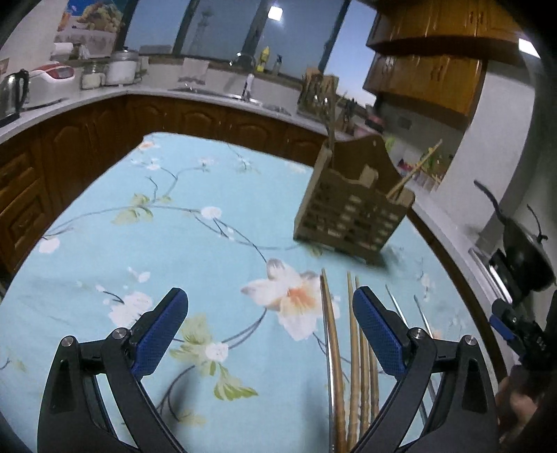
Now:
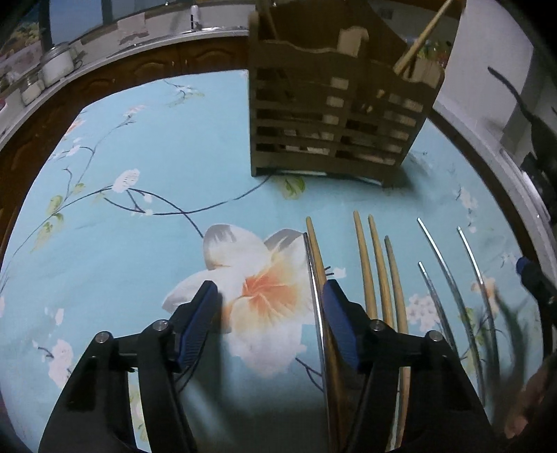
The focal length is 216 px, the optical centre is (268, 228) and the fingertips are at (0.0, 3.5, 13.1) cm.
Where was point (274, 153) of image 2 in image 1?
[310, 229]
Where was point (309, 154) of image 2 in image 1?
[328, 234]
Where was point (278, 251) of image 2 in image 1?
[306, 280]
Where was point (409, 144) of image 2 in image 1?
[386, 239]
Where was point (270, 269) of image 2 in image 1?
[301, 287]
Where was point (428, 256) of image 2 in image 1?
[390, 307]
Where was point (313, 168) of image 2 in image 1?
[328, 243]
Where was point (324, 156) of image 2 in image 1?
[337, 238]
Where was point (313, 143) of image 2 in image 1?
[332, 228]
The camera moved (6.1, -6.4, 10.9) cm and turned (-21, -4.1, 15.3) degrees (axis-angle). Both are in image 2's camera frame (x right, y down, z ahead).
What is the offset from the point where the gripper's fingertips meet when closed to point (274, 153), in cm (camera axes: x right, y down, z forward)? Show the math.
Match in image 1: (310, 229)
Lens distortion: small
With the camera's turn undone = (310, 229) rotated by (21, 4.1, -15.3) degrees = (318, 132)
Parallax in x = 318 - 274 = 44 px
Pixels from centre = 318 - 268 = 50 px
Depth = (focal length * move right - pixels from centre * move ahead) / parallax = (216 * 6.1 - 50 * 10.9) / 44 = (1317.6 - 545) / 44 = 772.6 / 44 = 17.6 cm
Right of the camera ~ 0.6 cm
Down from the camera ~ -6.5 cm
Offset = (right, down, depth) - fingertips = (0.6, -6.5, 17.6) - (0.0, 3.5, 13.1) = (0.6, -10.0, 4.5) cm
Between the fingers? no
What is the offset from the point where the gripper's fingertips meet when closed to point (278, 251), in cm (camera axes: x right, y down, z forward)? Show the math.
Match in image 1: (306, 280)
Lens distortion: small
With the camera's turn undone = (306, 280) rotated by (21, 4.1, -15.3) degrees = (324, 187)
Parallax in y = 187 - 251 = -64 px
Pixels from centre = 187 - 228 = -41 px
Depth = (focal length * move down - pixels from centre * move ahead) / parallax = (216 * (-6.4) - (-41) * 10.9) / (-64) = (-1382.4 - (-446.9)) / (-64) = -935.5 / (-64) = 14.6 cm
Right of the camera = (x - centre x) * depth / focal length = (278 - 268) * 14.6 / 216 = 0.7 cm
Down from the camera = (y - centre y) * depth / focal length = (251 - 228) * 14.6 / 216 = 1.6 cm
Offset = (right, down, depth) - fingertips = (0.7, 1.6, 14.6) - (0.0, 3.5, 13.1) = (0.7, -1.9, 1.5) cm
Between the fingers? no
